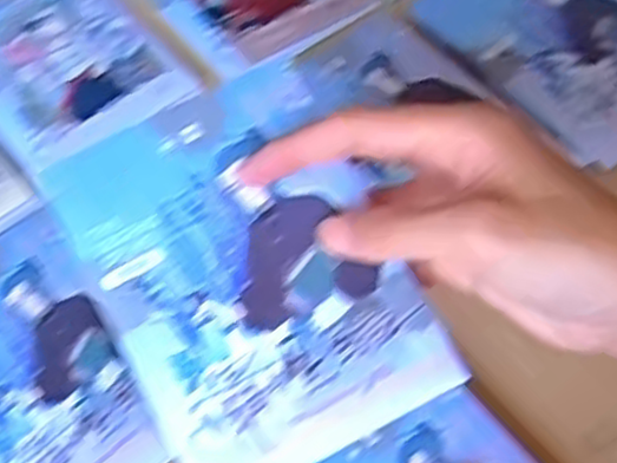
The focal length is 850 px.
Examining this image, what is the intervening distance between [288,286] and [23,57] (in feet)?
0.838

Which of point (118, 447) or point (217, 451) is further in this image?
point (118, 447)

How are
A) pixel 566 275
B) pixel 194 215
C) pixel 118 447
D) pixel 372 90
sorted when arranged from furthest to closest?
pixel 372 90
pixel 118 447
pixel 194 215
pixel 566 275

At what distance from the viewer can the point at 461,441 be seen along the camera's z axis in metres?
0.383

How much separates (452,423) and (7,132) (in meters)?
0.277

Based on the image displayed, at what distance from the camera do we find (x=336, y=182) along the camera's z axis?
13.19 inches

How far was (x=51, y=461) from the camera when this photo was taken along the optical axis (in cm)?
36.2

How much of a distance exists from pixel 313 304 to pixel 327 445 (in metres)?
0.052

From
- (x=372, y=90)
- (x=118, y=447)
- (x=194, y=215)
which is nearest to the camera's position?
(x=194, y=215)

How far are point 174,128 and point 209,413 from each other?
10.8 centimetres

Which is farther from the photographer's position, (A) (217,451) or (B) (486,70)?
(B) (486,70)

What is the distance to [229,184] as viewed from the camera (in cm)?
32.4

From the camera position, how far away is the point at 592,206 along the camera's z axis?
11.53 inches

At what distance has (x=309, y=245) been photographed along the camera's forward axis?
325 mm

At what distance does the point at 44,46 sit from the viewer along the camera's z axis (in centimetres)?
49.0

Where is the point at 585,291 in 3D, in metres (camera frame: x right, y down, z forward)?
(0.091, 0.020, 0.290)

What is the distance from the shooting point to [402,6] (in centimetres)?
51.3

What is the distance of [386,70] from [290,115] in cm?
16.9

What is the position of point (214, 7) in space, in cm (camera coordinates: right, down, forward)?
(-5.6, -13.0, 51.3)

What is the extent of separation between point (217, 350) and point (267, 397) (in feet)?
0.082

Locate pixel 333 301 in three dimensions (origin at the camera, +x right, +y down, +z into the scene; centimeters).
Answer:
(0.9, 2.6, 32.1)

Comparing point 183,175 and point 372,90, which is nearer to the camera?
point 183,175

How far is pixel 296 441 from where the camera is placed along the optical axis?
1.002ft
